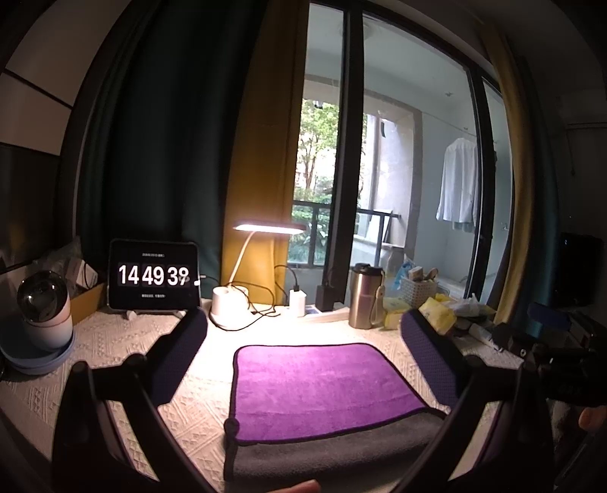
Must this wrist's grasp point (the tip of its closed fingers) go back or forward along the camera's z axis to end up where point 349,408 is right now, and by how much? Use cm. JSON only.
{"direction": "forward", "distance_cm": 14.5}

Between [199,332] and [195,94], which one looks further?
[195,94]

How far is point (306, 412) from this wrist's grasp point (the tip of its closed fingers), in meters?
0.243

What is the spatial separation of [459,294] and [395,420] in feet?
6.824

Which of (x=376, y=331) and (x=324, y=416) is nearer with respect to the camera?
(x=324, y=416)

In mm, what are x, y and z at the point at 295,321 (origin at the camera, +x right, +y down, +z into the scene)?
(-15, 190, 555)

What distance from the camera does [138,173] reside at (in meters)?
0.490

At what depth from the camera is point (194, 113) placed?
0.484m

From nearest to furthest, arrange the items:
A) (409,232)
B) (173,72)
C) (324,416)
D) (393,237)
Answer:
(324,416)
(173,72)
(409,232)
(393,237)

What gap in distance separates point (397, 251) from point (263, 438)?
2367mm

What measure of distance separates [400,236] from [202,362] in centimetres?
241.2

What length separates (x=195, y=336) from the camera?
9.4 cm

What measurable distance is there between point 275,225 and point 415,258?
7.654 feet

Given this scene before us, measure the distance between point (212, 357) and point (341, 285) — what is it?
506 mm

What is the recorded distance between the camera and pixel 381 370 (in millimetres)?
373

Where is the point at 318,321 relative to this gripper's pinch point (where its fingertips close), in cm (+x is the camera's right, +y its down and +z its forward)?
(4.3, 16.3, 44.9)

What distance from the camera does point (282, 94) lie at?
499mm

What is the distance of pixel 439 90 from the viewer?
1906 millimetres

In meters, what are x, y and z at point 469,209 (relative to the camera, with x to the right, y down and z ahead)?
(1.368, -0.285, 1.513)

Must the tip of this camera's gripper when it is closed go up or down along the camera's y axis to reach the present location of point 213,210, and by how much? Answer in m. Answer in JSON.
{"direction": "up", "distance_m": 0.123}

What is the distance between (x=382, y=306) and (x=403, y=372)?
0.199 metres

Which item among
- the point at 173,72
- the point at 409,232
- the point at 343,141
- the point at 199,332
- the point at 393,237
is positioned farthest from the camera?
the point at 393,237

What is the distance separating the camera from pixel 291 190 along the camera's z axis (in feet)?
1.895

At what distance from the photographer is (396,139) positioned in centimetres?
233.2

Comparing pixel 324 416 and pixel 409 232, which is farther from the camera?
pixel 409 232

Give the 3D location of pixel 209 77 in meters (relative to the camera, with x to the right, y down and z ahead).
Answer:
(-0.239, -0.439, 0.457)

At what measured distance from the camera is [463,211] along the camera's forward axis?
1.563 m
